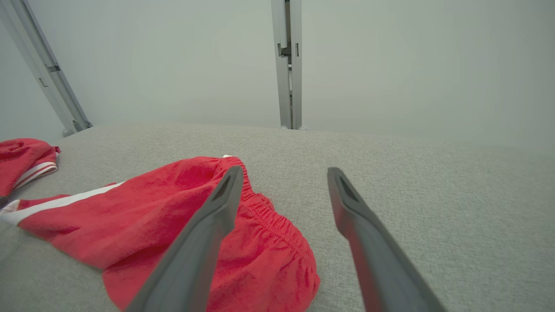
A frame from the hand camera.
Q: From the camera's point of view, how much farther is the point at (360, 69) than the point at (284, 292)?
A: about 43.1 cm
Q: Where along the depth axis is the point at (69, 66), counting from the camera?
A: about 84.8 cm
Q: Compute the depth of the point at (471, 63) in camera coordinates.
A: about 51.9 cm
Q: Distance of the point at (285, 239) from the lens?
A: about 19.1 cm
Q: how far away is the point at (268, 80) from the camera in this shot
A: about 68.9 cm
Q: i need the depth for the point at (112, 91)
A: about 86.5 cm
Q: Measure the straight-line distance from the point at (285, 239) to the point at (69, 66).
A: about 117.8 cm
